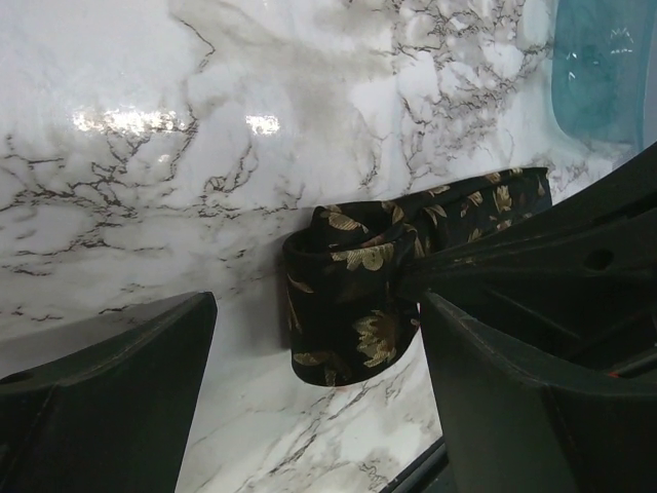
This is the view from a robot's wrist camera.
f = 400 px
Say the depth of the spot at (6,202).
10.7 cm.

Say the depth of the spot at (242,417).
17.4 cm.

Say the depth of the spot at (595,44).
45.3 cm.

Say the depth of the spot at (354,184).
20.5 cm.

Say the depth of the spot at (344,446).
22.9 cm.

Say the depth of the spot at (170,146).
13.6 cm.

